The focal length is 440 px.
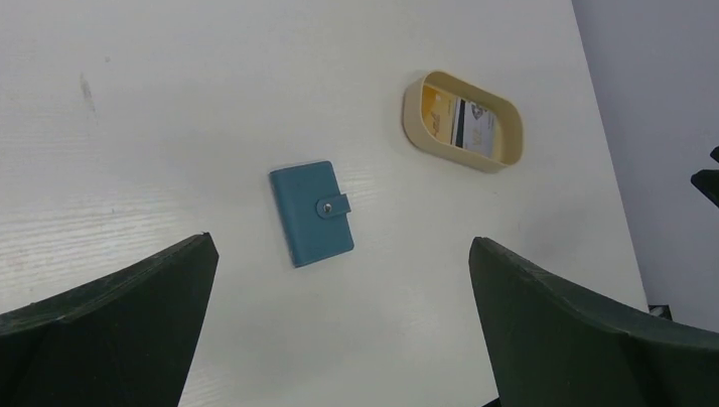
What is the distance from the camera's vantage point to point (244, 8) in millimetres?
481

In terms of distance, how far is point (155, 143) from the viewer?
1.359 ft

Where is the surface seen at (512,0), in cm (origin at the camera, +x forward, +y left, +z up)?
(73.6, -26.0, 34.6)

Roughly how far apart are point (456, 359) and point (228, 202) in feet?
1.138

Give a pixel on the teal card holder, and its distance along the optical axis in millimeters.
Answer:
(311, 213), 470 millimeters

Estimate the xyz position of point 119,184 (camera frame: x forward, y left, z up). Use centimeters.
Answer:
(39.3, 21.8, 1.7)

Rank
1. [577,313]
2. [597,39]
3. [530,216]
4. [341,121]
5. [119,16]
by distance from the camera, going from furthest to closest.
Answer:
[597,39] > [530,216] > [341,121] > [119,16] > [577,313]

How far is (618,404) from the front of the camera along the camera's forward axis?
0.214 feet

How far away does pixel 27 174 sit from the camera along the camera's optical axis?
1.177 ft

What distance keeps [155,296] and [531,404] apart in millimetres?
91

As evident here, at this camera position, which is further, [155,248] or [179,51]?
[179,51]

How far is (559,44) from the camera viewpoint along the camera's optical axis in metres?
0.792

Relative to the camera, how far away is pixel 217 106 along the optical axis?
1.475 ft

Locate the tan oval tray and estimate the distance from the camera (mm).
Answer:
(415, 110), 544 mm

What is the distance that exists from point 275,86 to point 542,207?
1.506 feet

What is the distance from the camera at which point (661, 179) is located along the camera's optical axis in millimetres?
790

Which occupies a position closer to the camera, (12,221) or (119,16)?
(12,221)

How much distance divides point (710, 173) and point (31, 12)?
57.6cm

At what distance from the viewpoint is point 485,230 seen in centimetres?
62.4
